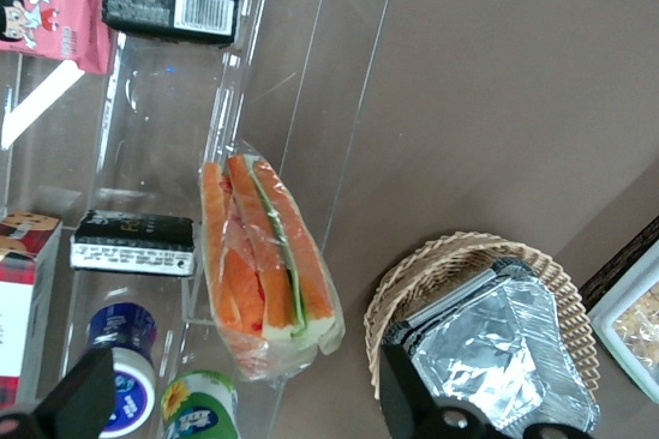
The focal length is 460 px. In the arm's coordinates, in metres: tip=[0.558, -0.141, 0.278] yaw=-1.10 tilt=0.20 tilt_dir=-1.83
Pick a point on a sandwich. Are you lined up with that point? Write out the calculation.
Sandwich: pixel (264, 256)
Spot straight below the gripper: (240, 282)
Error right in the image ≈ 0.012 m
Error up in the image ≈ 0.006 m
Image right, in the arm's axes = (cos(yaw), sin(yaw)) = (cos(-1.10), sin(-1.10)) = (0.454, -0.891)
Image up, in the arm's axes = (-sin(yaw), cos(yaw)) = (0.891, 0.454)
Move = error right × image right + error up × image up = 0.012 × (0.454, -0.891) + 0.006 × (0.891, 0.454) = (0.011, -0.008) m
Target = tip + move = (0.558, -0.141) + (0.011, -0.008) = (0.569, -0.149) m
Length of the move = √(0.011² + (-0.008)²) = 0.014 m
Lined up (within 0.02 m)? 0.014 < 0.02, so yes
